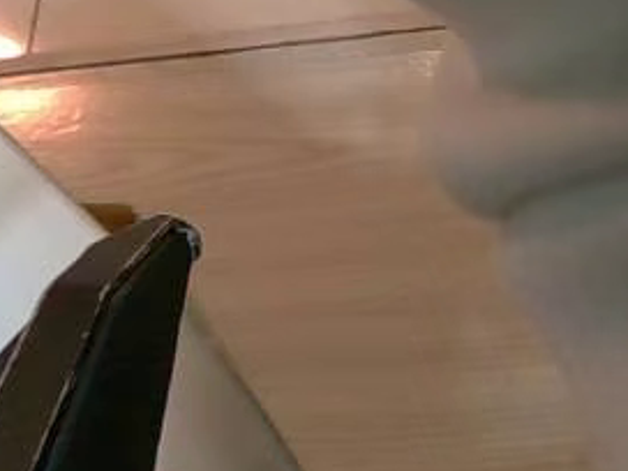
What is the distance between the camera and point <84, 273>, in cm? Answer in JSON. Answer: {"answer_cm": 9.9}
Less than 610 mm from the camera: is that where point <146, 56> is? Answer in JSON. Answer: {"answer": false}
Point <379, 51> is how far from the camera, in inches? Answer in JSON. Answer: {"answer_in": 31.9}
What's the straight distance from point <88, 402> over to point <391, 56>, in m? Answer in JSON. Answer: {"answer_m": 0.745}
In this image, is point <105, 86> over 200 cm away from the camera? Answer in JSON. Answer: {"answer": false}
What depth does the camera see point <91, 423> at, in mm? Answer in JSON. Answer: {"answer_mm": 86}
